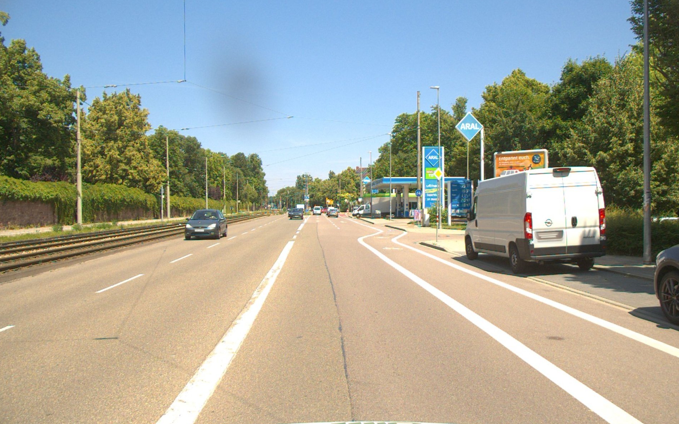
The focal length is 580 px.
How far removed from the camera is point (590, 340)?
6.75 m

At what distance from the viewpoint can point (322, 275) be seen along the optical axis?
513 inches

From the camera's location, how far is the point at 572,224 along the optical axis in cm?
1392

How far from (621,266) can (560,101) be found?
3033cm

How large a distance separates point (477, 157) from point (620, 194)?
51.9ft

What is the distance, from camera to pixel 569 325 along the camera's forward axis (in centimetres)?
765

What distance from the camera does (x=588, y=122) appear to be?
2915cm

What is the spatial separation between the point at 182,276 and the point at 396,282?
494 centimetres

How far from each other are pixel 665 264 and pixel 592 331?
6.47 feet

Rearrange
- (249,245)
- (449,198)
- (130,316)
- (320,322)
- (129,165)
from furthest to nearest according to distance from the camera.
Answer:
(129,165) > (449,198) > (249,245) > (130,316) > (320,322)

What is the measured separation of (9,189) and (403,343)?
36.8 m

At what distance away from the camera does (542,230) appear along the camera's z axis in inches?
545

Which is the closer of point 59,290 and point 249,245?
point 59,290

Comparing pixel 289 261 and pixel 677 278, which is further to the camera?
pixel 289 261

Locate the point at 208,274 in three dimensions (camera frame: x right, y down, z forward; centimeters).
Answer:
(-308, 140, 1363)

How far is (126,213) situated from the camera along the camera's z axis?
61.5 meters

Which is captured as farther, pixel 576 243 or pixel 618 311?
pixel 576 243

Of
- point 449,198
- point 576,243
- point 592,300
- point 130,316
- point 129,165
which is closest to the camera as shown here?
point 130,316

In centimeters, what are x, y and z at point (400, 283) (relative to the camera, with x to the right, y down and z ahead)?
(126, 139, 1181)

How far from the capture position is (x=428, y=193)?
53.6m

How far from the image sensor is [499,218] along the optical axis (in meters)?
15.7

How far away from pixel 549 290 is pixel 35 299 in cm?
958

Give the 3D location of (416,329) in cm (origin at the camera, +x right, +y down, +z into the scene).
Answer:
(98, 142, 732)
